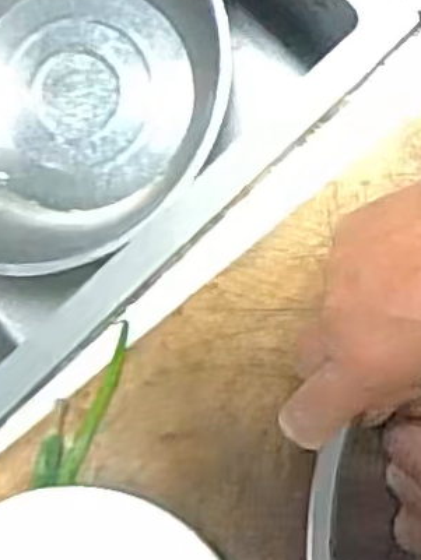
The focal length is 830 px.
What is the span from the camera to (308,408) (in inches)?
12.76

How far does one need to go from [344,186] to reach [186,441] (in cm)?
15.4

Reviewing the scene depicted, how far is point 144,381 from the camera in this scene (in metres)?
0.46

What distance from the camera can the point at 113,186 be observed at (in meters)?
0.69

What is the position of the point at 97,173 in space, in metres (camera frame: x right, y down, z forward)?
(-0.092, -0.088, 0.692)

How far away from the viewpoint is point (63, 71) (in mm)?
693

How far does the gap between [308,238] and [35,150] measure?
33.5cm

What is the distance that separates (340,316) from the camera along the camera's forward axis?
1.025ft

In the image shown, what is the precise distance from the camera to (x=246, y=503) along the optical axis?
0.45 m

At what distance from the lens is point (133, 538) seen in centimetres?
38.2

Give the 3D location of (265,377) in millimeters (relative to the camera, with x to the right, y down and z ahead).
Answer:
(29, 49, 446)

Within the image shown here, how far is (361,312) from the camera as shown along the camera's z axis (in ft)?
1.01

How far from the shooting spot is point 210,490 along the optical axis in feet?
1.49

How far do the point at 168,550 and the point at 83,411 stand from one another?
0.10 metres

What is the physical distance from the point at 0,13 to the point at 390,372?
1.645 ft

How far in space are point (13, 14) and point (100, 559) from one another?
473 mm

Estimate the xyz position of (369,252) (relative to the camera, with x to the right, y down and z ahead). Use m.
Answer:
(0.060, -0.011, 0.312)
